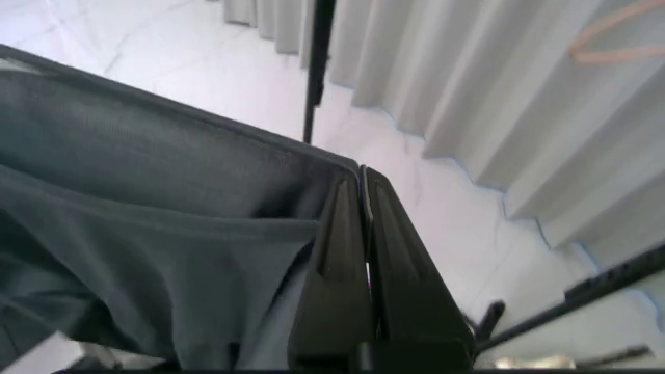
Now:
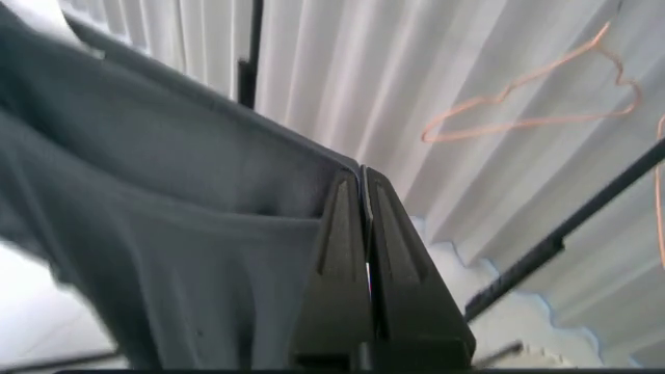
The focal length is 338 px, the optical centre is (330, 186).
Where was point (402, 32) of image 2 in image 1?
out of view
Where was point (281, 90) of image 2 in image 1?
[354, 42]
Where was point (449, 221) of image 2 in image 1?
[538, 196]
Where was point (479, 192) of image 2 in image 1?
[583, 163]
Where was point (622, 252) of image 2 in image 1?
out of view
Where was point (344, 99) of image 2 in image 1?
[425, 49]
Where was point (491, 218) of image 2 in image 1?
[595, 196]
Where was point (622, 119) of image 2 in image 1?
out of view
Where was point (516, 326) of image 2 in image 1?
[611, 324]
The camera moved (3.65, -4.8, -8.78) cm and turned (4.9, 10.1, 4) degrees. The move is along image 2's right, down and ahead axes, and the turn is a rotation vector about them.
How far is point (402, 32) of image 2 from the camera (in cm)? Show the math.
Match in image 1: out of view, so can't triangulate
Depth: about 114.3 cm
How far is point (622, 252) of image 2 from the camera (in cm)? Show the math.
Match in image 1: out of view, so can't triangulate
Depth: about 108.3 cm
